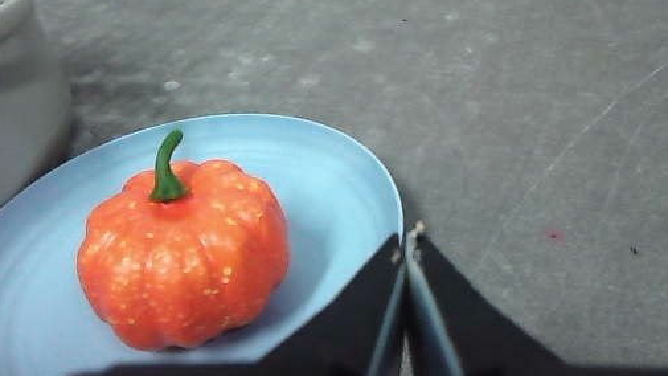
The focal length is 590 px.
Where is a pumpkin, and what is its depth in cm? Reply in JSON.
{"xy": [184, 249], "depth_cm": 22.4}
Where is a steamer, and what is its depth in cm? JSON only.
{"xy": [15, 97], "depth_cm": 29.0}
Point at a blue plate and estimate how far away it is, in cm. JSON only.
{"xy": [331, 187], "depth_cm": 32.4}
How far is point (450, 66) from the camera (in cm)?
43.9
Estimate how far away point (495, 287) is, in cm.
27.0
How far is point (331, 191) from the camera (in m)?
0.32
